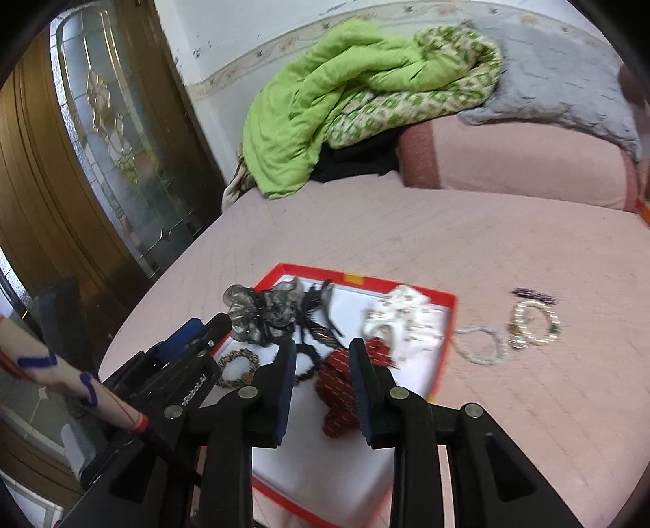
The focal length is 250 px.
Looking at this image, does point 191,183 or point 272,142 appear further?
point 191,183

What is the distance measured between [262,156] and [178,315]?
50.0cm

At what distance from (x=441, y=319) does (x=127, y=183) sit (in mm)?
1104

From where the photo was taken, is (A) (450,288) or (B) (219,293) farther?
(B) (219,293)

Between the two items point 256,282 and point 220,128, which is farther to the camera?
point 220,128

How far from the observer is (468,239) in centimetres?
36.7

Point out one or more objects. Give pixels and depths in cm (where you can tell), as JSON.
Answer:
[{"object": "green quilt", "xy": [345, 93], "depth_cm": 58.0}, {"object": "red patterned scrunchie", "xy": [337, 390], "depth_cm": 20.9}, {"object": "red-rimmed white tray", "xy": [449, 321], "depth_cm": 25.3}, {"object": "leopard band", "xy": [240, 365]}, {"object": "grey sheer scrunchie", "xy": [260, 308], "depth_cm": 28.9}, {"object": "glass-panelled wooden door", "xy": [102, 134]}]

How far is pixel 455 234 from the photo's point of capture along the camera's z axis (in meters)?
0.39

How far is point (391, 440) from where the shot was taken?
6.5 centimetres

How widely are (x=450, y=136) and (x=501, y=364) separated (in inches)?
20.94

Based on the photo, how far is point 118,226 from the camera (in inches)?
28.16

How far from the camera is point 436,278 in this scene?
327 millimetres

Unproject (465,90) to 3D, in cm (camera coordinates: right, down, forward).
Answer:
(35.0, -46.0, 39.7)

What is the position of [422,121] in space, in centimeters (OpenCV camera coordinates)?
(25.8, -40.5, 50.7)

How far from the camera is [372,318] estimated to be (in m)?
0.26

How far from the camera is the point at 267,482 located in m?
0.17

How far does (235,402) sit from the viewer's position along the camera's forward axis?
0.235 ft

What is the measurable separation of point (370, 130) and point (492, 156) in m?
0.32
